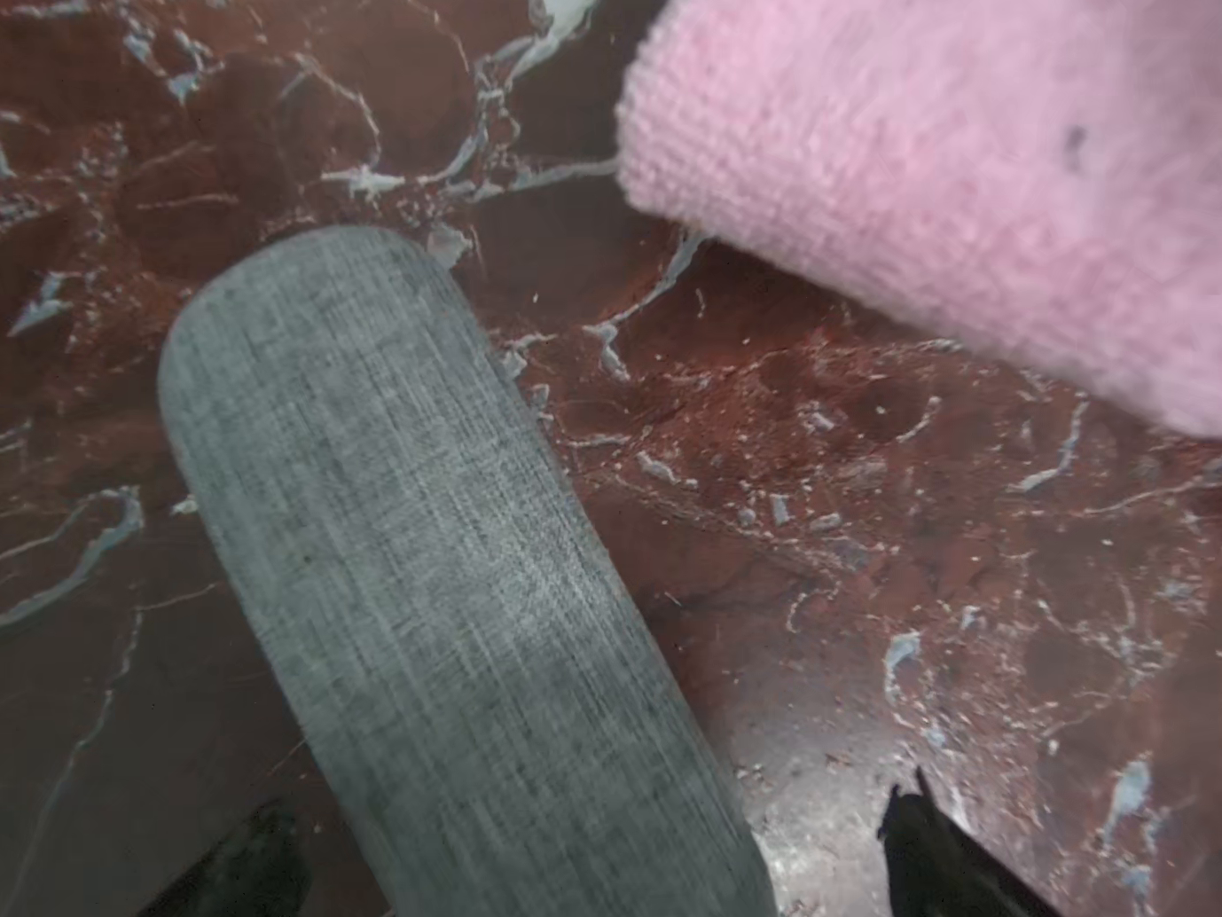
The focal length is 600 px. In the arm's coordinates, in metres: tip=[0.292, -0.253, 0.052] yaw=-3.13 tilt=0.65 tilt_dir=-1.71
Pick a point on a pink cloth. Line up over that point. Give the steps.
Pink cloth: pixel (1100, 159)
Going straight down, the gripper lands at: (589, 807)
Error right in the picture ~ 0.054 m
Error up in the picture ~ 0.079 m
Picture right, in the arm's axes = (cos(yaw), sin(yaw)) = (cos(-3.13), sin(-3.13)) = (-1.000, -0.012)
Picture up, in the arm's axes = (-sin(yaw), cos(yaw)) = (0.012, -1.000)
Move = error right * picture right + error up * picture up = 0.054 * (-1.000, -0.012) + 0.079 * (0.012, -1.000) = (-0.053, -0.080) m
New position = tip + move = (0.292, -0.253) + (-0.053, -0.080) = (0.239, -0.333) m
Length of the move = sqrt((-0.053)**2 + (-0.080)**2) = 0.096 m
Lined up to begin with (within 0.02 m)? 0.096 >= 0.02, so no
